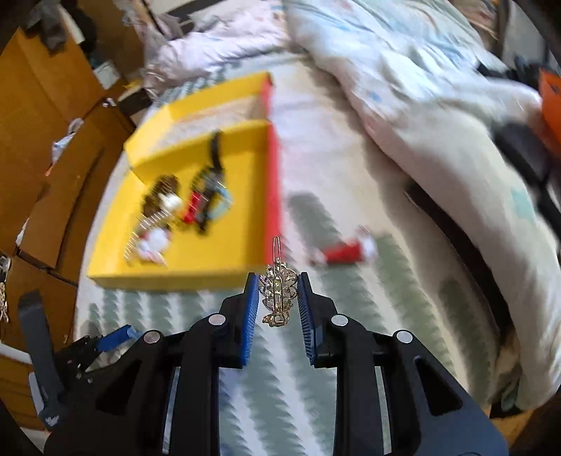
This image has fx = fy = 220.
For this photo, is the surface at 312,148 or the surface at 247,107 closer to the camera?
The surface at 312,148
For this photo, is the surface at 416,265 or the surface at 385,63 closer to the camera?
The surface at 416,265
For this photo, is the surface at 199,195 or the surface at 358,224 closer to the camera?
The surface at 358,224
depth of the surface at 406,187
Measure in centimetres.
Around 28.5 cm
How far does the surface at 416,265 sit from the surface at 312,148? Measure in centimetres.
Around 24.8 cm
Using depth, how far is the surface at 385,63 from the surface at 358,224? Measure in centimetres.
Around 36.2 cm
